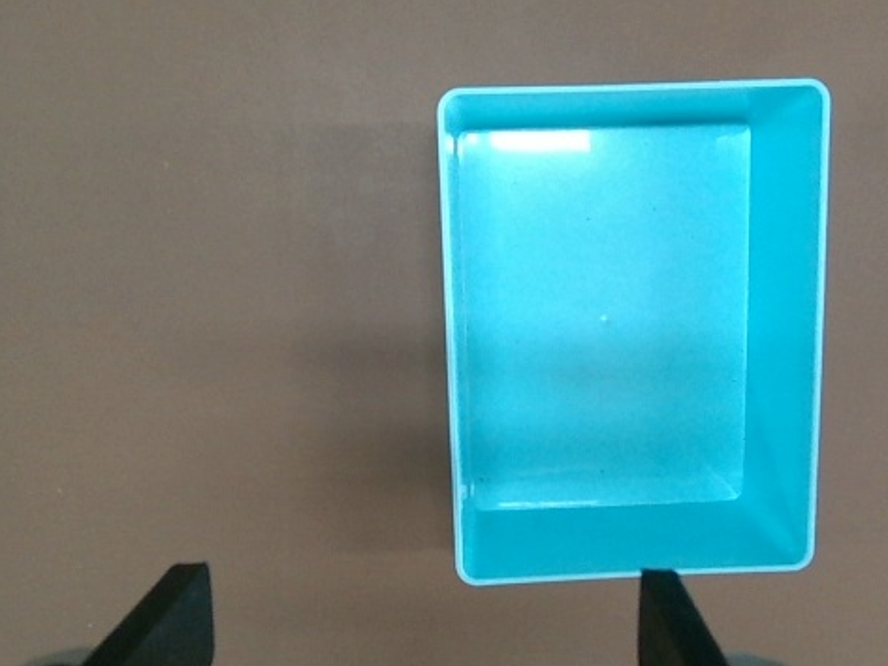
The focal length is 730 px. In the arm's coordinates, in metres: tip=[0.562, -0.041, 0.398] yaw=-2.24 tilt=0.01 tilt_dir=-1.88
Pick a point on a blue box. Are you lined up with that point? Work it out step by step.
Blue box: pixel (636, 226)
Going straight down, the gripper lands at: (453, 364)
Offset right in the image ≈ 0.138 m
Offset up in the image ≈ 0.088 m
Image right, in the arm's axes = (cos(yaw), sin(yaw)) = (cos(-2.24), sin(-2.24)) = (-0.620, -0.784)
Image up, in the arm's axes = (-sin(yaw), cos(yaw)) = (0.784, -0.620)
Move = offset right × image right + offset up × image up = 0.138 × (-0.620, -0.784) + 0.088 × (0.784, -0.620) = (-0.017, -0.163) m
New position = tip + move = (0.562, -0.041) + (-0.017, -0.163) = (0.545, -0.204) m
Distance to move = √((-0.017)² + (-0.163)²) = 0.164 m
Lined up (within 0.02 m)? 0.164 ≥ 0.02, so no
